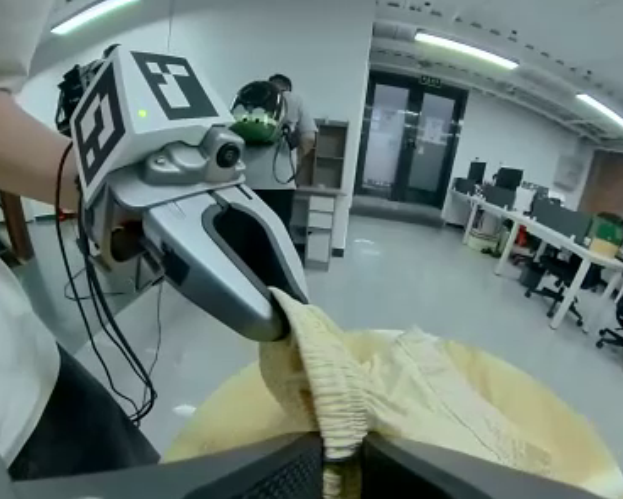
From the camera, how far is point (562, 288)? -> roughly 1.888 m
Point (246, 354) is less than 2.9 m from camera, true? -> yes
